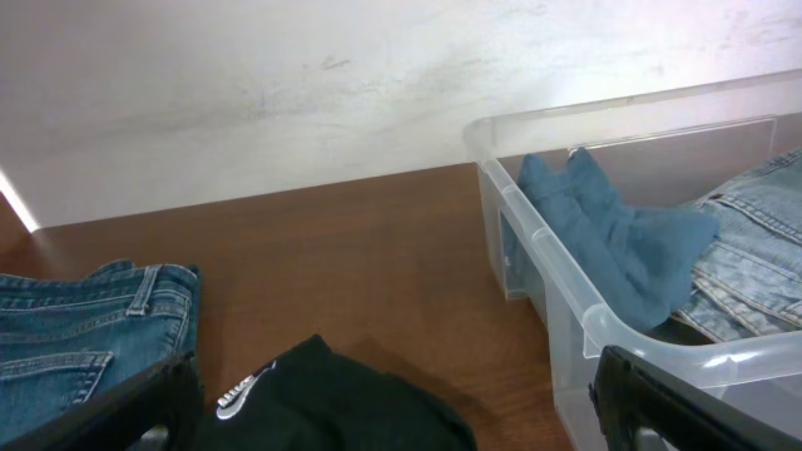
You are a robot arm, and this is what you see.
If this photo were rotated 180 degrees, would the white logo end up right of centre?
Yes
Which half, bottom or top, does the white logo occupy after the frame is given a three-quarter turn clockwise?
Bottom
